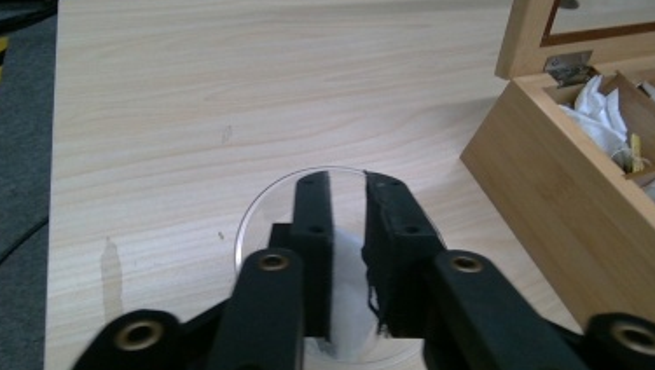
From the camera's point of view, which is nearer: the spot at (301, 23) or the spot at (28, 349)? The spot at (301, 23)
Next: depth of the spot at (35, 72) minus depth of the spot at (592, 185). (Unit: centimeters) Round it. Roughly 97 cm
Between the spot at (442, 145) and the spot at (35, 72), how far is it, in centimeters? Round it. Roughly 138 cm
Tell me the distance from the viewpoint to the spot at (327, 54). (Unit: centimeters) Round it. Roughly 35 cm
What's the camera's distance to the spot at (442, 145), in centimeters? Round it. Roughly 30 cm
What depth would a depth sensor at the camera report for the spot at (248, 198), in centimeters? Round it. Roughly 24 cm
Work out how far the spot at (327, 54) is from the spot at (592, 185). (Unit: centimeters) Round it. Roughly 23 cm
